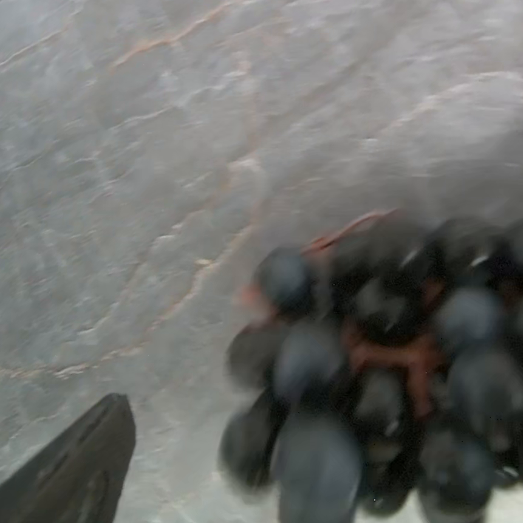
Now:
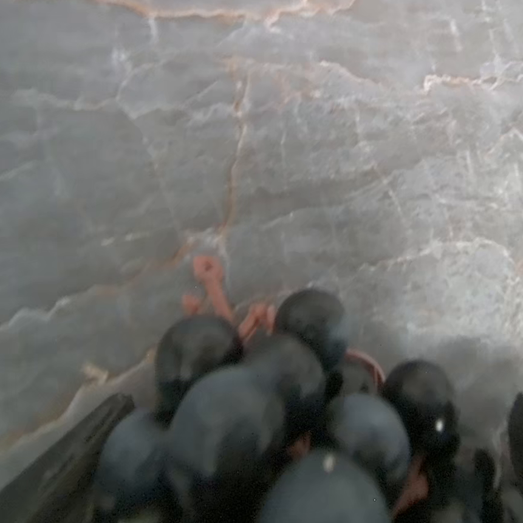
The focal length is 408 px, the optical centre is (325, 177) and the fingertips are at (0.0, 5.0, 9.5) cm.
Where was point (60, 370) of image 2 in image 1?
[186, 265]
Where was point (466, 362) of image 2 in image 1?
[492, 189]
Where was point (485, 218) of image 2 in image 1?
[480, 54]
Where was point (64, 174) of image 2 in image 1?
[158, 156]
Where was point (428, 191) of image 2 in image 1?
[409, 57]
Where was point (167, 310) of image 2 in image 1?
[232, 215]
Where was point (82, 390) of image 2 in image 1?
[200, 273]
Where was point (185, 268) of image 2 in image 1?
[235, 187]
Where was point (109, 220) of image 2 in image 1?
[187, 172]
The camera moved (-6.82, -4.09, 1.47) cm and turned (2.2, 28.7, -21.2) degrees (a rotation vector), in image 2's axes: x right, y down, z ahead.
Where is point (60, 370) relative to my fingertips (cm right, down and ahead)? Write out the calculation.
Match in image 1: (186, 265)
Lens distortion: small
Corrected for the turn = (186, 265) rotated by (-2.2, -28.7, 21.2) degrees = (-161, 192)
Shift in x = -161 - 60 = -221 px
Pixels from centre = -161 - 325 = -486 px
Depth = (focal length * move right - pixels from centre * move ahead) / shift = (408 * (-6.82) - (-486) * 1.47) / (-221) = (-2782.56 - (-714.42)) / (-221) = -2068.14 / (-221) = 9.4 cm
Right of the camera: about -6.1 cm
Down from the camera: about 4.2 cm
Offset = (right, down, depth) - fingertips = (-6.1, 4.2, 9.4) - (0.0, 5.0, 9.5) = (-6.1, -0.8, -0.1) cm
Is that point where the fingertips would close? no
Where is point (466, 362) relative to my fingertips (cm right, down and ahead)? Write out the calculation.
Match in image 1: (492, 189)
Lens distortion: small
Corrected for the turn = (492, 189) rotated by (-2.2, -28.7, 21.2) degrees = (266, 223)
Shift in x = 266 - 466 = -200 px
Pixels from centre = 266 - 325 = -59 px
Depth = (focal length * move right - pixels from centre * move ahead) / shift = (408 * (-6.82) - (-59) * 1.47) / (-200) = (-2782.56 - (-86.73)) / (-200) = -2695.83 / (-200) = 13.5 cm
Right of the camera: about 4.6 cm
Down from the camera: about 5.7 cm
Offset = (right, down, depth) - fingertips = (4.6, 5.7, 13.5) - (0.0, 5.0, 9.5) = (4.6, 0.7, 4.0) cm
Is that point where the fingertips would close? no
